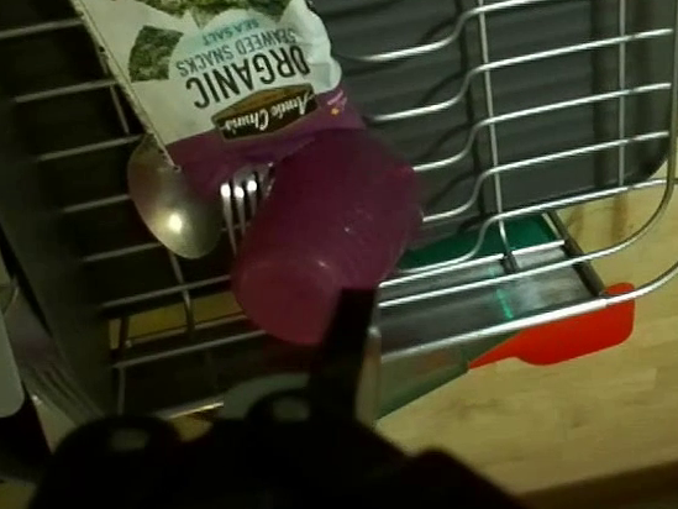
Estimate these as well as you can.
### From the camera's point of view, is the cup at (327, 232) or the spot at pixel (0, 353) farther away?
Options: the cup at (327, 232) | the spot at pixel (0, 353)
the cup at (327, 232)

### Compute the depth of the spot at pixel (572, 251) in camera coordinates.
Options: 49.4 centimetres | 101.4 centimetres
49.4 centimetres

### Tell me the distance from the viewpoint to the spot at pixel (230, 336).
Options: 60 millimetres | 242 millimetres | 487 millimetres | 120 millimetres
487 millimetres

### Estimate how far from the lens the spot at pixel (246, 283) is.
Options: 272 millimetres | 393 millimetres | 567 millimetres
393 millimetres

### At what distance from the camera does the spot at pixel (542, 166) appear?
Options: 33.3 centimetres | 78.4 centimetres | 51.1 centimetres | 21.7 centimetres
51.1 centimetres

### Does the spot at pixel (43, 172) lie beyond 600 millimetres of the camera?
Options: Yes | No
No

